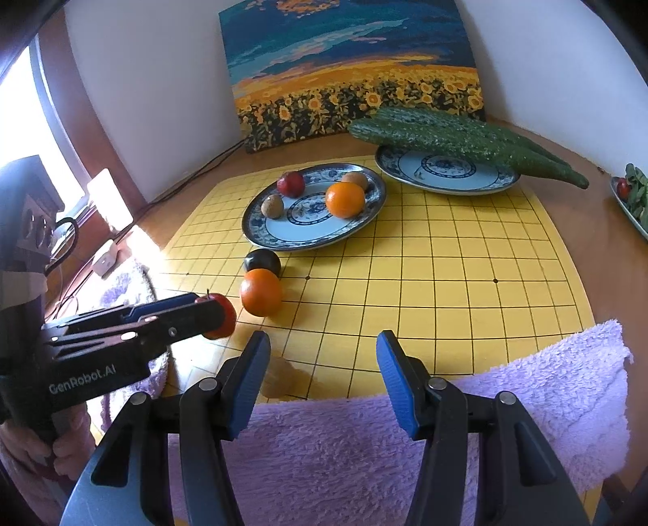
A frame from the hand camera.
Question: To push the yellow board at (476, 283) off the farther of the photo's left and right edges, which side of it do I poke, left or right?
Answer: Right.

Question: For someone behind the camera facing the same way, is the yellow board at (476, 283) on their right-hand side?
Answer: Yes.

